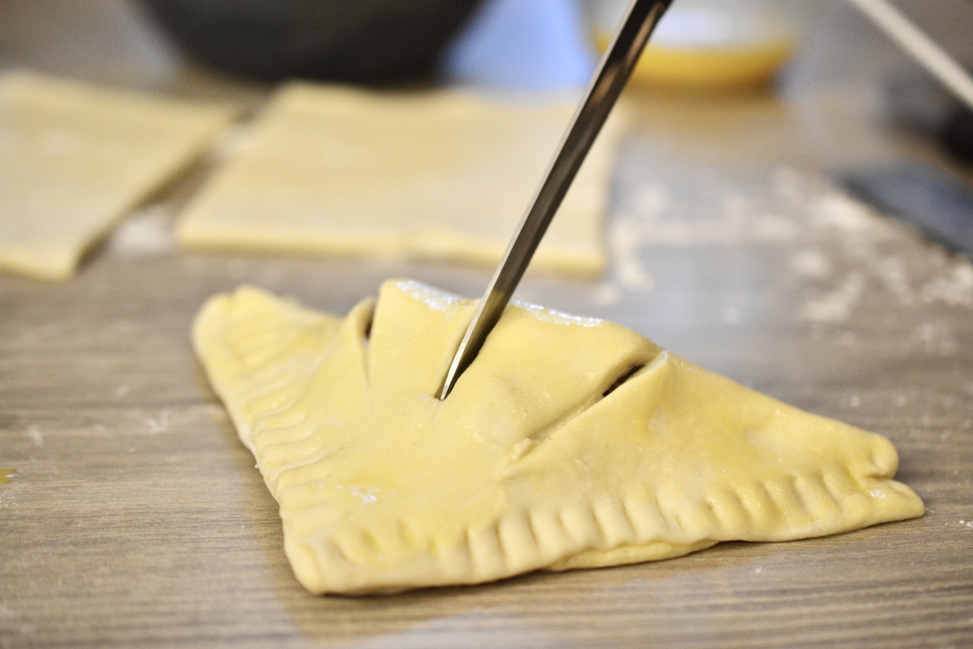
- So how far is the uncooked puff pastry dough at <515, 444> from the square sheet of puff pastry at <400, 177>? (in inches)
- About 5.4 inches.
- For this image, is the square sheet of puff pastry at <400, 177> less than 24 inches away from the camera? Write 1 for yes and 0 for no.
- 1
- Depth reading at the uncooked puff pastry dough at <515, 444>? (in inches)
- About 8.5 inches.
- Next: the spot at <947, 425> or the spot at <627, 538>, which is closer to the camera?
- The spot at <627, 538>.
